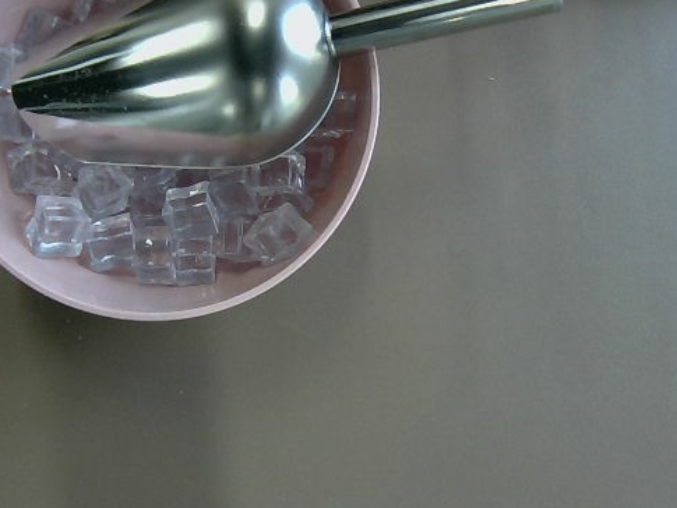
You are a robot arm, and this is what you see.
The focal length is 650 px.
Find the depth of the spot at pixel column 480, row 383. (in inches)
15.2 in
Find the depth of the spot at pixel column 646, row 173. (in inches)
15.8 in
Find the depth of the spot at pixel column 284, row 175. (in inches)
12.6 in
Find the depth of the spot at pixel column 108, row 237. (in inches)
12.7 in
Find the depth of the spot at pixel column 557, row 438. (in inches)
15.3 in
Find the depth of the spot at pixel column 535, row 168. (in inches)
15.6 in
